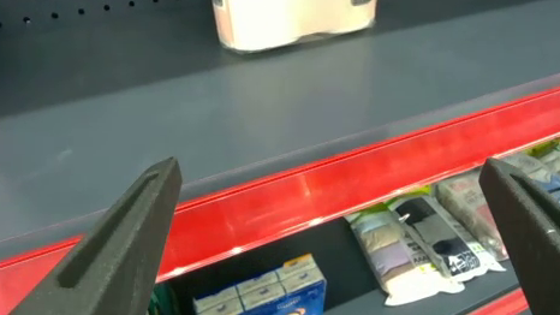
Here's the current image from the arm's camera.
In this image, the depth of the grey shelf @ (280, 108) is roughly 29.1 centimetres.
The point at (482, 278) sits 61.0 centimetres from the camera.
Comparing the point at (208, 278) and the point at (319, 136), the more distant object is the point at (208, 278).
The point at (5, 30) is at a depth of 40.5 centimetres.
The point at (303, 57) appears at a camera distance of 35.5 centimetres.
